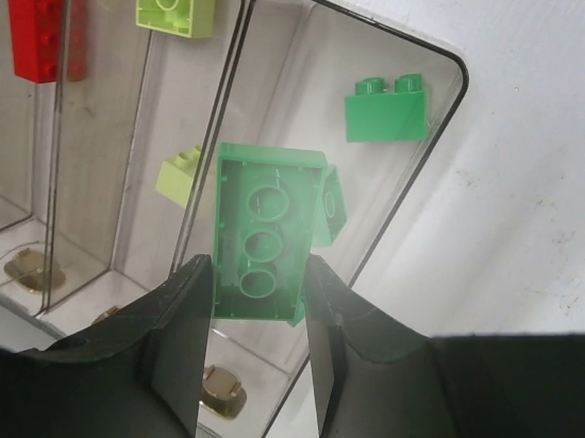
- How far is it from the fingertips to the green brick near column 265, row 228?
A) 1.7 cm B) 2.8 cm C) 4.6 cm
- B
